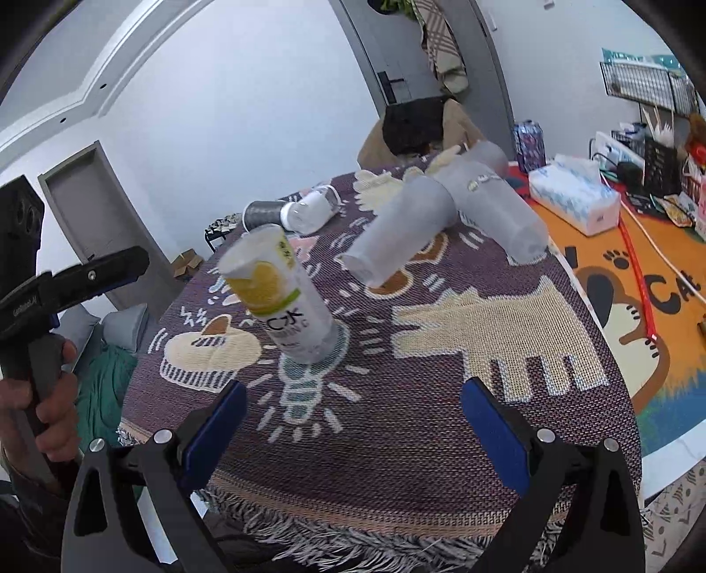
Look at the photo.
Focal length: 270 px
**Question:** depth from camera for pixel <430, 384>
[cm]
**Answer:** 20.9 centimetres

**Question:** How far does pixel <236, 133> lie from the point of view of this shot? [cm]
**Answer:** 161.7 centimetres

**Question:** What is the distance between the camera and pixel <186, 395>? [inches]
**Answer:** 11.7 inches

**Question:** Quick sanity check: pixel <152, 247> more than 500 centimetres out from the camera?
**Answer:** no

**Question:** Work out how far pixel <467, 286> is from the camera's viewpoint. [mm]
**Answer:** 270 millimetres

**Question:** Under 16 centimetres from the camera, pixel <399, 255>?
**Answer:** no

